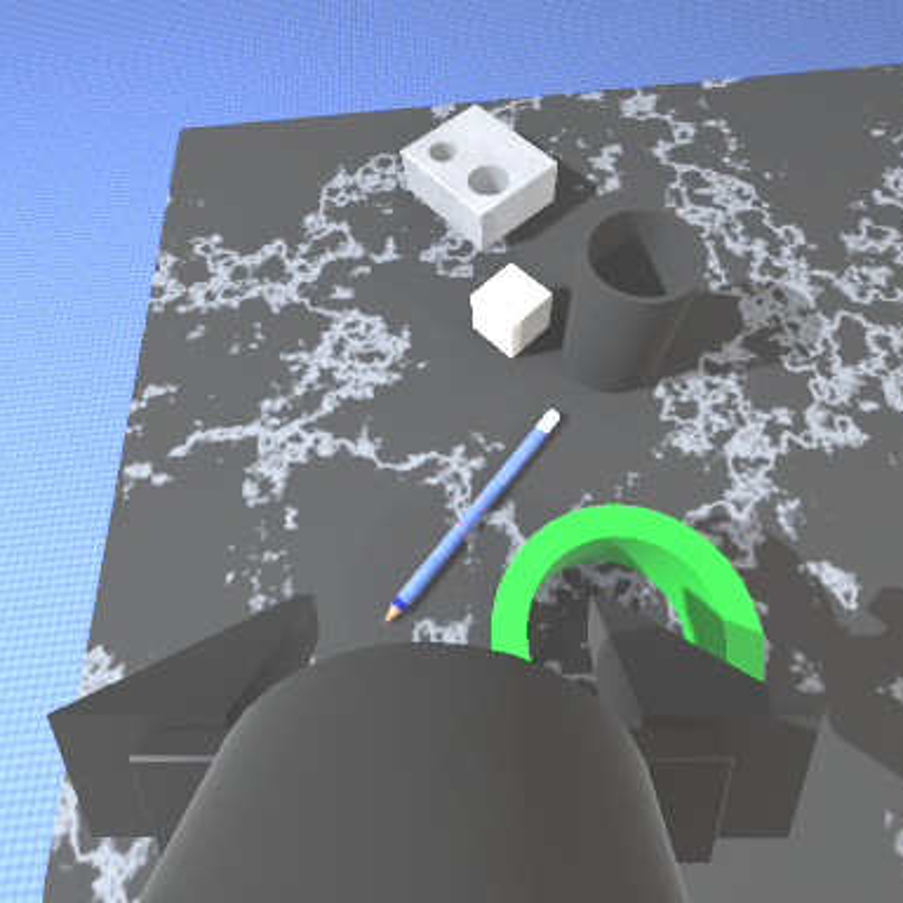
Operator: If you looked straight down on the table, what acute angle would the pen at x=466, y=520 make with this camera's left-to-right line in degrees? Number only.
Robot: 51
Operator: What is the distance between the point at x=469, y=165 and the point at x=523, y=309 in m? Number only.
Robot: 0.12
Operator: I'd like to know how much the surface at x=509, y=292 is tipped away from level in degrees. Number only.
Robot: 0
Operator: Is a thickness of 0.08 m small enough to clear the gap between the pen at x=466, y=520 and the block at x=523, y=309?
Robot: no
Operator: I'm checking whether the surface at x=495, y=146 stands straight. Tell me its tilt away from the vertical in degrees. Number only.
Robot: 90
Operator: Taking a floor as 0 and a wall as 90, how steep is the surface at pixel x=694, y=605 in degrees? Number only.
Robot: 90
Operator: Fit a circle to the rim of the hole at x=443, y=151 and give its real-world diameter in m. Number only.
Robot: 0.02
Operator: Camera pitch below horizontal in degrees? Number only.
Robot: 66
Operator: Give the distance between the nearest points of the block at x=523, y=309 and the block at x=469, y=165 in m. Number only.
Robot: 0.04
